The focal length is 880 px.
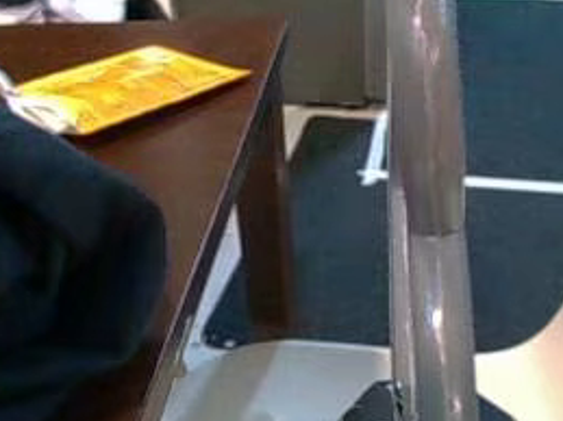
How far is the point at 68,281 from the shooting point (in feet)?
1.15

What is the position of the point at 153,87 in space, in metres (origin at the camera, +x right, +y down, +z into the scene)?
(-0.091, -0.087, 0.653)

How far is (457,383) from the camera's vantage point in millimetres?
66

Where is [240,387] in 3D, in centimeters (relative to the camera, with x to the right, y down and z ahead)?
(-3.9, 16.9, 83.3)

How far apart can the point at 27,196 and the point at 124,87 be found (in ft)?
1.12

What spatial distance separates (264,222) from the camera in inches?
34.10

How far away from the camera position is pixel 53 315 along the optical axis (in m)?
0.35

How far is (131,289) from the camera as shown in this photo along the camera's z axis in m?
0.35

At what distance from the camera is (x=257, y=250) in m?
0.89

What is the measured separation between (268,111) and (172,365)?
34.4 centimetres

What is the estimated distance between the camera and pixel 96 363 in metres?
0.35

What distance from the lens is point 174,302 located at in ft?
1.42

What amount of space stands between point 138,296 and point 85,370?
0.116 ft
